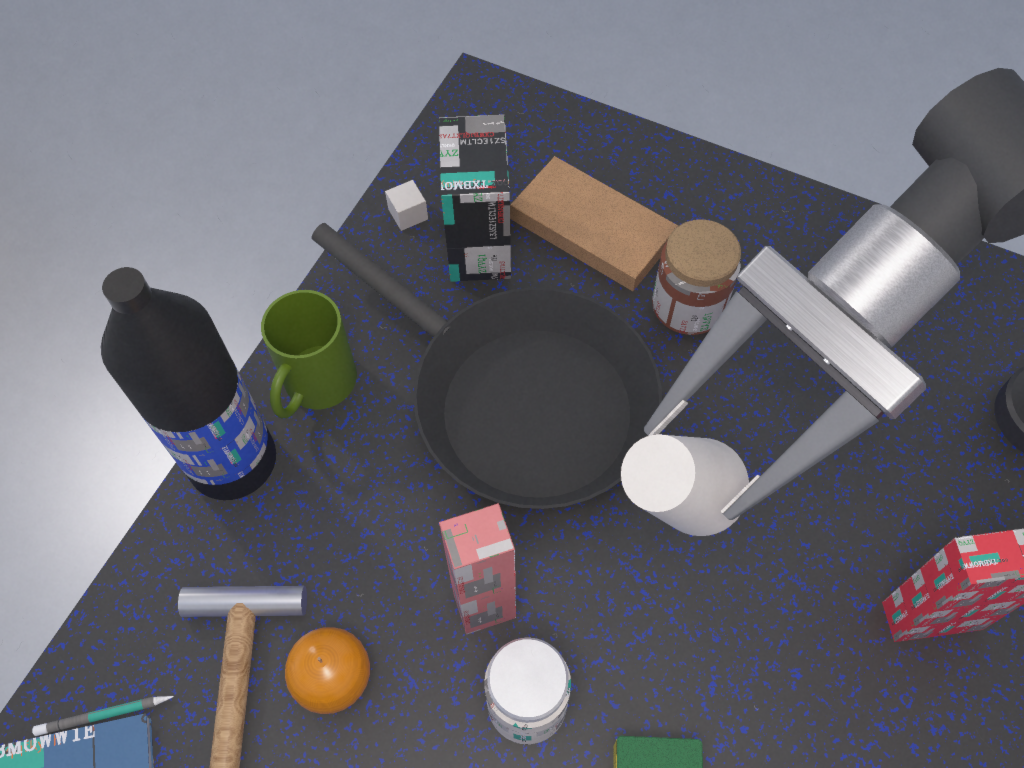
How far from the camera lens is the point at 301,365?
3.131 ft

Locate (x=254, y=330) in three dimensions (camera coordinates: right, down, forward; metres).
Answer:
(-0.466, -0.097, 1.861)

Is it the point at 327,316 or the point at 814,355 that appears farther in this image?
the point at 327,316

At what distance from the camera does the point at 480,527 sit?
2.529 ft

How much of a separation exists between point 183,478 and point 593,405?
0.409 m

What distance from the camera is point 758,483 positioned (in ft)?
2.227

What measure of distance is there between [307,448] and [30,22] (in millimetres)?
1699

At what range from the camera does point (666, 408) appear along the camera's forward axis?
0.717 meters

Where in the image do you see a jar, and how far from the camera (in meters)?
(527, 690), 0.799 meters

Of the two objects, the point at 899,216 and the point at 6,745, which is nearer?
the point at 899,216

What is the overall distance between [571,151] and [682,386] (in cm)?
54.8

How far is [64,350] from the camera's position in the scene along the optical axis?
1.844 meters

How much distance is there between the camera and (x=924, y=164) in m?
2.026

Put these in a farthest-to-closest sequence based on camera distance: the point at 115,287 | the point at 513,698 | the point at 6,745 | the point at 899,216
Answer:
1. the point at 6,745
2. the point at 513,698
3. the point at 115,287
4. the point at 899,216

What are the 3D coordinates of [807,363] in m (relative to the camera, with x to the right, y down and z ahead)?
(0.304, -0.021, 1.056)

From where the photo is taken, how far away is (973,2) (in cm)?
223.2

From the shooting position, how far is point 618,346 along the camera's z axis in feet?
3.413

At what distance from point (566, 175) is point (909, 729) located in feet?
2.135
